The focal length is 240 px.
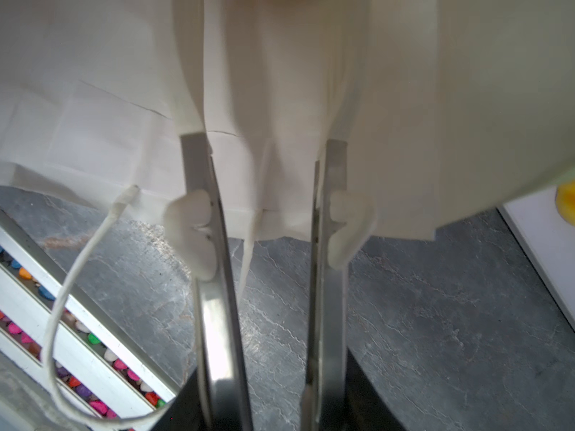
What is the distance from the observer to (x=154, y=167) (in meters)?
0.159

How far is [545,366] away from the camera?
0.255 meters

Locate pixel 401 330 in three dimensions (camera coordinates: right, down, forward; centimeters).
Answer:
(9.8, 9.3, 21.8)

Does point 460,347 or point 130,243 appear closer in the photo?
point 130,243

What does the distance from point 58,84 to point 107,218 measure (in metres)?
0.083

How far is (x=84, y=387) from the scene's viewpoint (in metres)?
0.178

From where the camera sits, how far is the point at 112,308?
0.171m

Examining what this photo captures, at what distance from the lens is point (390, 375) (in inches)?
8.70

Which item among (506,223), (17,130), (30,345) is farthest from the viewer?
(506,223)

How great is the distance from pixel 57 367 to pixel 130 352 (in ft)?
0.175

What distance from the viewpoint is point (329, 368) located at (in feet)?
0.218

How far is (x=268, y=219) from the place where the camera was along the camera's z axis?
0.180 metres

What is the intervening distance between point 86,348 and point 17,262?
0.240 feet

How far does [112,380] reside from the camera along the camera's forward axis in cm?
17.9

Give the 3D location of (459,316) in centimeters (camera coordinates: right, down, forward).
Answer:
(15.4, 8.5, 22.8)

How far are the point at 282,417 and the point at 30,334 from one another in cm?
19.7

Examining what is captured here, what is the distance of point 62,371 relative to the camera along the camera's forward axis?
0.175 metres

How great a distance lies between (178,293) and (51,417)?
12.2 centimetres

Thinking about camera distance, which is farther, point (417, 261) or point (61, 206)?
point (417, 261)

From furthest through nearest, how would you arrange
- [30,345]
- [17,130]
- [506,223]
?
1. [506,223]
2. [30,345]
3. [17,130]

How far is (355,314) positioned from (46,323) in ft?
0.758

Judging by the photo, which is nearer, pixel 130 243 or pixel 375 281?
pixel 130 243

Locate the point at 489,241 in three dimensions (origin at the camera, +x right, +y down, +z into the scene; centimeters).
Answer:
(18.0, 2.2, 22.5)
